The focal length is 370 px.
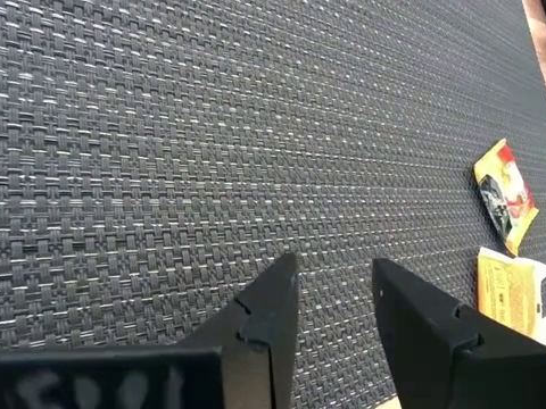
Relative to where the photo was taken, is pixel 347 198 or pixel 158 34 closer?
pixel 158 34

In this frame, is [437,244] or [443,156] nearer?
[437,244]

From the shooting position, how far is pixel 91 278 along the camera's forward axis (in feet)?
0.334

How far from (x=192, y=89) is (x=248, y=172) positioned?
0.034 metres

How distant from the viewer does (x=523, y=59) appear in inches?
13.14

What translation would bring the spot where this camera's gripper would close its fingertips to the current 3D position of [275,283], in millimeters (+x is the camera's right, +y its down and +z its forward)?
(-20, -2, -23)

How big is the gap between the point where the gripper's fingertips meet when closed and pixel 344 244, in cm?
4.7

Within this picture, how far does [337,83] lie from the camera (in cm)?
17.3

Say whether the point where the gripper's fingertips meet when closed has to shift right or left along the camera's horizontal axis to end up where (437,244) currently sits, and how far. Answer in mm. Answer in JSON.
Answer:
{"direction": "right", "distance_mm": 68}

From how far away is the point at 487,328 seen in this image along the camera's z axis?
0.202 ft

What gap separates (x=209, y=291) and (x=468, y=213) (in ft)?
0.560

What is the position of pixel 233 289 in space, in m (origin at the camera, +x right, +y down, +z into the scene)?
(-0.013, 0.028, 0.123)

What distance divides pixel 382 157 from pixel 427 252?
0.055 m

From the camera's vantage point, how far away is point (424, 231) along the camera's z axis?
0.187 metres

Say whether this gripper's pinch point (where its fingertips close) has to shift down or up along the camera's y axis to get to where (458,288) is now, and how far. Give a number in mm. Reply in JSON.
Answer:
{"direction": "down", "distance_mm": 26}

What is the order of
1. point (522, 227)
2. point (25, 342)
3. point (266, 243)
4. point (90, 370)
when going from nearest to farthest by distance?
point (90, 370), point (25, 342), point (266, 243), point (522, 227)

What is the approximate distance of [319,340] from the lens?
0.136 meters

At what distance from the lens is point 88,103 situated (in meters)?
0.112

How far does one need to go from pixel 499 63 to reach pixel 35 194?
343 millimetres

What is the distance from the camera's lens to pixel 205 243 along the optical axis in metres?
0.121

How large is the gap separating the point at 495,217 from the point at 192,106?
203 millimetres

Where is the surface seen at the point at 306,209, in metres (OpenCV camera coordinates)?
(0.014, 0.002, 0.146)

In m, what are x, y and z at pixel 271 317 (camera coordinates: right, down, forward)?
(0.000, 0.021, 0.069)

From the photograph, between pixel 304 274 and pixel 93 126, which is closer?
pixel 93 126

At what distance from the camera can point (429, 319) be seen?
67 millimetres

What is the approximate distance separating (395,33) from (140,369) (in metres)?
0.228

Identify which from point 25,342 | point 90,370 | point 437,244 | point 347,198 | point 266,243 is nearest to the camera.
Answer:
point 90,370
